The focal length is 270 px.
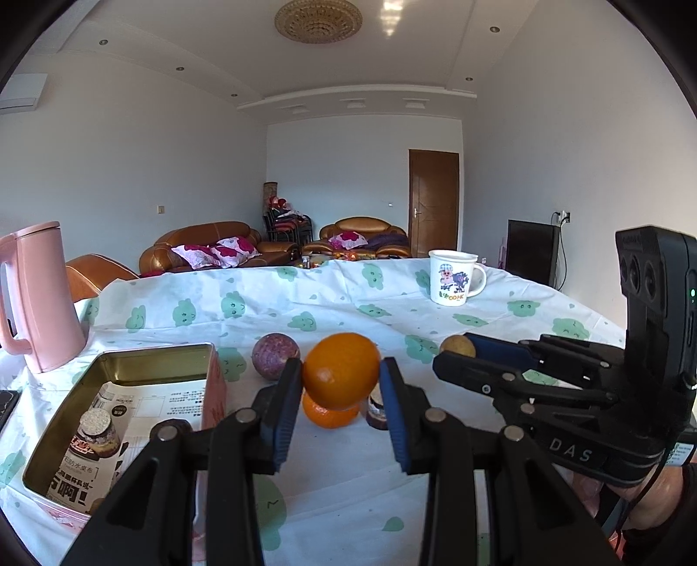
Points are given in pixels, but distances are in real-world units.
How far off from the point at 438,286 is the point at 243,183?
13.872 feet

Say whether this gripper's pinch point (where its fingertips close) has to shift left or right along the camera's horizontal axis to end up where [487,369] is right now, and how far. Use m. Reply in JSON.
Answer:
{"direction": "right", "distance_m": 0.079}

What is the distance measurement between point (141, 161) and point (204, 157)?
1089mm

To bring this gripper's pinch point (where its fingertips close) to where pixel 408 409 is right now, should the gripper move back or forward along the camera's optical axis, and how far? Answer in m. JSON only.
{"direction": "back", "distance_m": 0.049}

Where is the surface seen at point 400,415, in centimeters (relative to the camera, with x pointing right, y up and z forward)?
(1.9, -3.8, 8.0)

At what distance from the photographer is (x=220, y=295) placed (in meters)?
0.45

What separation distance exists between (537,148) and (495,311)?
7.295 ft

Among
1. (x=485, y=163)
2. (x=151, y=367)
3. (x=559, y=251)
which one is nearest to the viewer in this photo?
(x=151, y=367)

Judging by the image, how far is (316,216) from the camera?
453.0 cm

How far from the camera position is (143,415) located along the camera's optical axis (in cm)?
18.5

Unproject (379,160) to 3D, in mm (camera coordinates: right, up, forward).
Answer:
(651, 2333, 4077)

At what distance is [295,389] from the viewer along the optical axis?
10.1cm

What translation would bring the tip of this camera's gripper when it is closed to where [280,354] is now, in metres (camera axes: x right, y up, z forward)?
(-0.059, -0.021, 0.122)

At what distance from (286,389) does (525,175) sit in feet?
9.19

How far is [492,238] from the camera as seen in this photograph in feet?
9.72

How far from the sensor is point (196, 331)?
37.0 cm

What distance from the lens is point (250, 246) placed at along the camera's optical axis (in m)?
3.27

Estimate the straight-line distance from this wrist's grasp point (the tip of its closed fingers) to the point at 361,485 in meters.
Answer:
0.09

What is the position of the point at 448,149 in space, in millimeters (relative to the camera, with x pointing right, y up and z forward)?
(1854, 2559, 3789)

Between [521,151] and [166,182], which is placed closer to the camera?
[521,151]

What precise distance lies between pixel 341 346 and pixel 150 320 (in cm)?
42.1

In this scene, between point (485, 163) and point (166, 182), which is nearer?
point (166, 182)

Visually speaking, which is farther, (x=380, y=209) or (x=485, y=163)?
(x=380, y=209)

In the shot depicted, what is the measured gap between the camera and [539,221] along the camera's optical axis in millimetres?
1764

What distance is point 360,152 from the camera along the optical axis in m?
4.09

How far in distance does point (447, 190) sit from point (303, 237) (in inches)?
101.84

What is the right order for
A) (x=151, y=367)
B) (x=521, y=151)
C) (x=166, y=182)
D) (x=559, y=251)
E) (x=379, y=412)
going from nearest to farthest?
(x=379, y=412)
(x=151, y=367)
(x=559, y=251)
(x=521, y=151)
(x=166, y=182)
